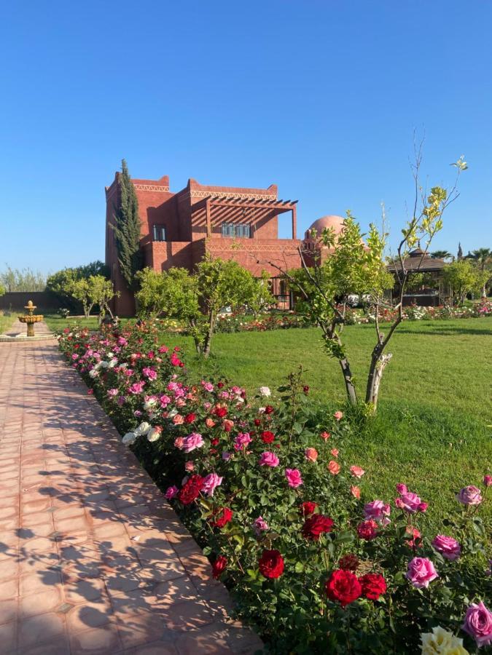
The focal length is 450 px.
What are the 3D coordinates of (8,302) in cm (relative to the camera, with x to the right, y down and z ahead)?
(-1857, -197, 3503)

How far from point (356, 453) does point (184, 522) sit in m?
1.69

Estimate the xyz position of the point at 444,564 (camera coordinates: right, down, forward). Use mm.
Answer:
(716, 857, 1619)

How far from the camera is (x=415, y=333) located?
1326cm

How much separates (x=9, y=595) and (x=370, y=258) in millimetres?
3686

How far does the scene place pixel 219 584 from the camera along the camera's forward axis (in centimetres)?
225

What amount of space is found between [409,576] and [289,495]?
95 centimetres

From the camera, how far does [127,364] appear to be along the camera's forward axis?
5.69 metres

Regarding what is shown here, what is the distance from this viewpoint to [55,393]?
6805 millimetres

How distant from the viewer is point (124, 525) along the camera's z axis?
2.84m

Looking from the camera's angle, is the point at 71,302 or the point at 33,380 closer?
the point at 33,380

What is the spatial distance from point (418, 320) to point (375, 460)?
1518 cm

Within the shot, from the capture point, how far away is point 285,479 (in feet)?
8.19

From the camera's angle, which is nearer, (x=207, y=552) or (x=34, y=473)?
(x=207, y=552)

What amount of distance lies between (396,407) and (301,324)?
11181mm

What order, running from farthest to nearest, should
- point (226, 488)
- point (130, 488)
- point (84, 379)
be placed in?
1. point (84, 379)
2. point (130, 488)
3. point (226, 488)

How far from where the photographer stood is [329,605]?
159 cm

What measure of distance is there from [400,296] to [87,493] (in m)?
3.11

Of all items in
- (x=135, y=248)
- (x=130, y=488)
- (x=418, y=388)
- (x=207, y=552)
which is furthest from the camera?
(x=135, y=248)

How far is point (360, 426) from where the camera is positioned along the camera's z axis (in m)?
4.39

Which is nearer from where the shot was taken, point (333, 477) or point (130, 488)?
point (333, 477)

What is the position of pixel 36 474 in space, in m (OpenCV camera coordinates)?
(-1.74, 1.22, 3.72)

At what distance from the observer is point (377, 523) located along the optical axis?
2018 millimetres
